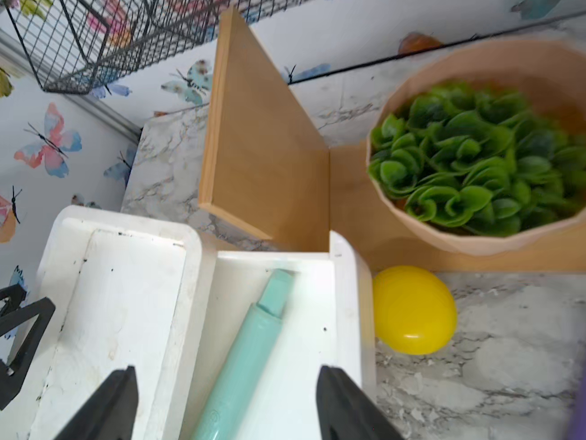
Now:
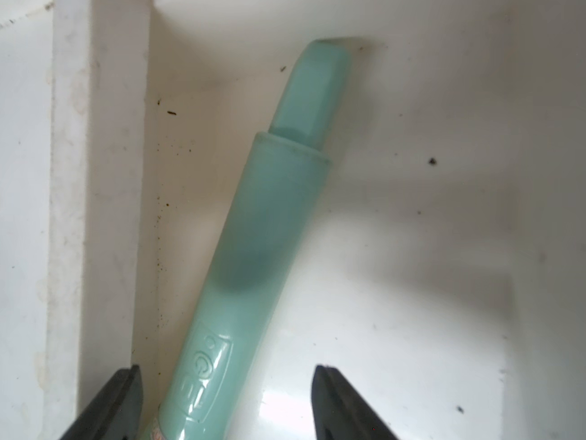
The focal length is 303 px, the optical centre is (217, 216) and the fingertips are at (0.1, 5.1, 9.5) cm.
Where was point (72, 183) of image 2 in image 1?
[182, 322]
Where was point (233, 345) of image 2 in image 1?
[230, 410]
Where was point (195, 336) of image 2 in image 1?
[212, 401]
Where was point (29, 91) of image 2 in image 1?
[159, 273]
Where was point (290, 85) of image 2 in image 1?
[267, 287]
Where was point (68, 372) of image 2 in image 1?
[165, 401]
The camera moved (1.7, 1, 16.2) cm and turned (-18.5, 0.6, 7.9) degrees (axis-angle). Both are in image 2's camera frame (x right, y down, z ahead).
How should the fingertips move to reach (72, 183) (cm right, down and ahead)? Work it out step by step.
Same point in image 1: (182, 322)
Lens distortion: small
With the camera's turn undone = (182, 322) rotated by (18.5, -0.6, -7.9) degrees = (188, 224)
Parallax in x = 188 − 72 = 116 px
Pixels from centre = 188 − 217 = -29 px
Depth = (focal length × move right − pixels from centre × move ahead) ÷ parallax = (303 × 1.7 − (-29) × 16.2) ÷ 116 = (515.1 − (-469.8)) ÷ 116 = 984.9 ÷ 116 = 8.5 cm
Right of the camera = (x − centre x) × depth ÷ focal length = (72 − 217) × 8.5 ÷ 303 = -4.1 cm
Down from the camera = (y − centre y) × depth ÷ focal length = (183 − 216) × 8.5 ÷ 303 = -0.9 cm
From the fingertips = (right, down, depth) − fingertips = (-4.1, -0.9, 8.5) − (0.1, 5.1, 9.5) = (-4.2, -6.0, -1.0) cm
Would closing now pinch that exact spot? no
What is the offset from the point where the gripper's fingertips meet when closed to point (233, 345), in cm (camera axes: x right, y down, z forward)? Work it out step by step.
Same point in image 1: (230, 410)
Lens distortion: small, but non-square pixels can throw off triangulation
Depth by eye ≈ 12.6 cm
Right of the camera ≈ 0.7 cm
Down from the camera ≈ 5.0 cm
From the fingertips = (right, down, depth) − fingertips = (0.7, 5.0, 12.6) − (0.1, 5.1, 9.5) = (0.6, -0.1, 3.1) cm
Would closing now pinch that exact spot? no
